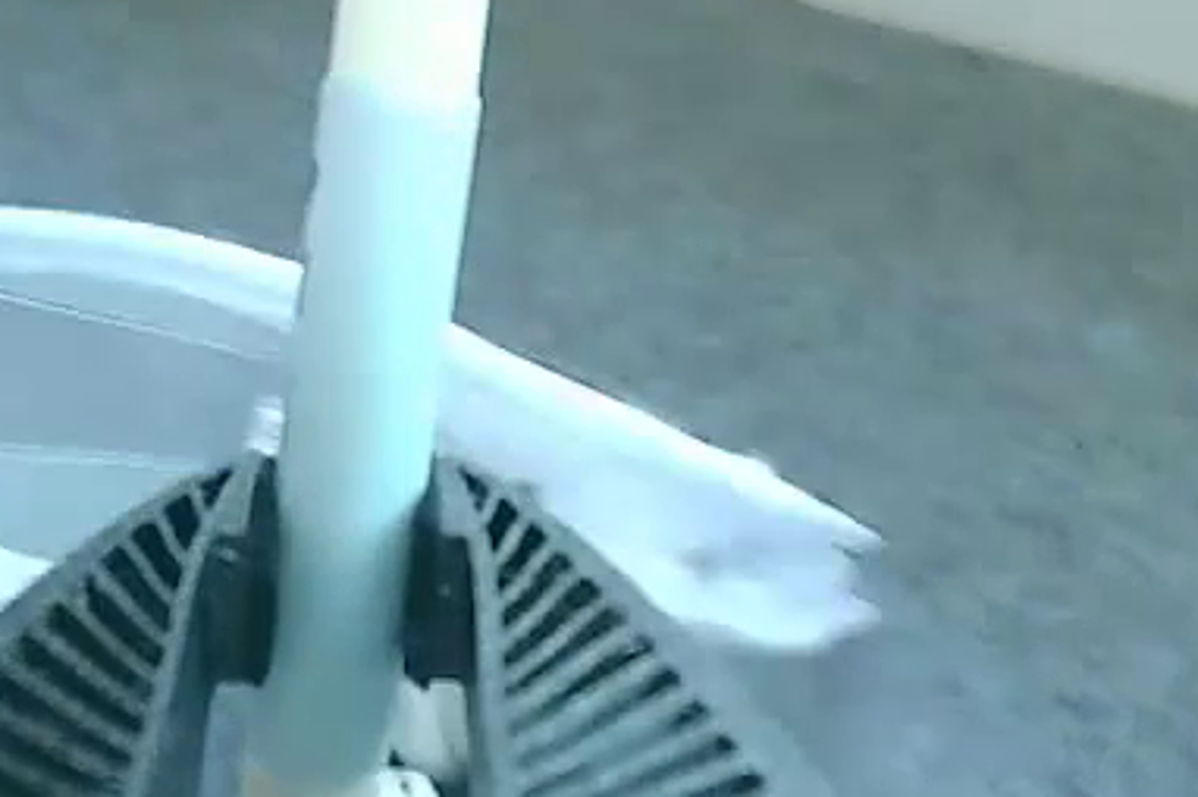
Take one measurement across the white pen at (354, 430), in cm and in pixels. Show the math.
Real span ~ 1.3 cm
Endpoints: (282, 421), (435, 440)
Span in pixels = sqrt((435 - 282)**2 + (440 - 421)**2) = 154 px
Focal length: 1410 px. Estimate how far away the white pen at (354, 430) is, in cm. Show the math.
Depth = focal length * real span / span in pixels = 1410 * 1.3 / 154 = 11.9 cm
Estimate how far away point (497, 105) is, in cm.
49.7
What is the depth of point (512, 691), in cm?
9.7
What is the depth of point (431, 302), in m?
0.120
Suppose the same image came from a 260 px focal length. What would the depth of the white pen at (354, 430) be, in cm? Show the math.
Depth = focal length * real span / span in pixels = 260 * 1.3 / 154 = 2.2 cm
